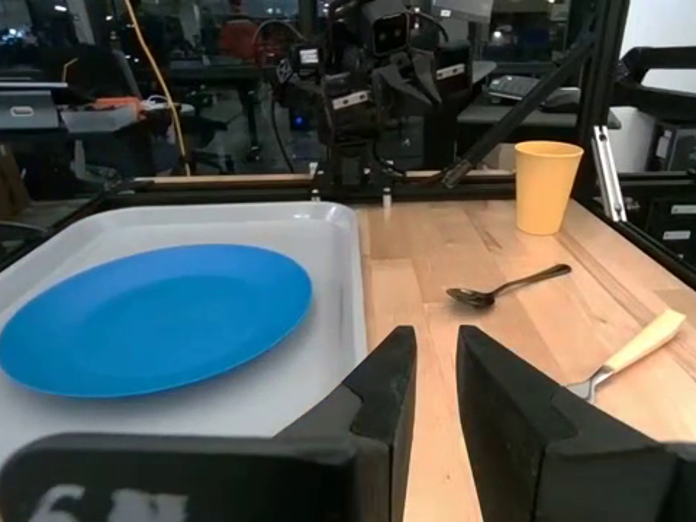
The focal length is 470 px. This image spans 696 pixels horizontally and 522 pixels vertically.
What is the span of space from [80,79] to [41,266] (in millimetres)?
1870

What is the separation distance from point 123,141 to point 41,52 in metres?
1.79

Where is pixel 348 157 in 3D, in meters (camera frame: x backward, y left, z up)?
(-0.709, -0.003, 0.155)

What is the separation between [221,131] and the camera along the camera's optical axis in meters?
3.40

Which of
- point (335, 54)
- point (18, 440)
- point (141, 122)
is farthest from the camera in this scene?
point (141, 122)

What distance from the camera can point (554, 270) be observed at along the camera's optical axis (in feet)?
1.62

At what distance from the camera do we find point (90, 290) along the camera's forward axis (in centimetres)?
47.1

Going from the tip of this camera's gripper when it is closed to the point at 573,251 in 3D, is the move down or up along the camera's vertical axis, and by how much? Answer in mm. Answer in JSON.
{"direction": "up", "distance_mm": 32}

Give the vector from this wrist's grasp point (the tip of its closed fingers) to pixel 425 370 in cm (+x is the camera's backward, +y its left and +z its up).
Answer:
(-25.2, -4.1, -6.5)

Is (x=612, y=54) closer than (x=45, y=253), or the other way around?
(x=45, y=253)

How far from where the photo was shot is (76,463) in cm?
3.7

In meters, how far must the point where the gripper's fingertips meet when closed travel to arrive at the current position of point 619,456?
0.07

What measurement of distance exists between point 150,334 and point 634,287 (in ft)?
1.53

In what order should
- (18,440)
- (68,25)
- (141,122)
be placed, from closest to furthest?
(18,440) → (141,122) → (68,25)

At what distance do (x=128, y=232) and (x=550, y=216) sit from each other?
0.55 meters

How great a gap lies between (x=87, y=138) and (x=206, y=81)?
5.555 ft

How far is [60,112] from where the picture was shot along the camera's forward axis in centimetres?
173.0

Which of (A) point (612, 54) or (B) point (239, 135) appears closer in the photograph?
(A) point (612, 54)

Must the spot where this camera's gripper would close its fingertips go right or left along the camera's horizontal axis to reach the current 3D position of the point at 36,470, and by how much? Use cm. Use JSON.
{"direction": "left", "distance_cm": 4.4}

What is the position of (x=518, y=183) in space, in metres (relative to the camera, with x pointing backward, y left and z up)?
(-0.593, -0.222, 0.101)

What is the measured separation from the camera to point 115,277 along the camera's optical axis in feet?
1.61

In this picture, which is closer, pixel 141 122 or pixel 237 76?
pixel 141 122

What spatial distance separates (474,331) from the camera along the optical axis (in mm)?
99

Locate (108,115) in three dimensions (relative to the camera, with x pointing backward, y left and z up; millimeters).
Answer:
(-1736, 841, 514)

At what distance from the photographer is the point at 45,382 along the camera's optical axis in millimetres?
342

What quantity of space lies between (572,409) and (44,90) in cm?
206.1

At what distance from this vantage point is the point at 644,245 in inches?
21.77
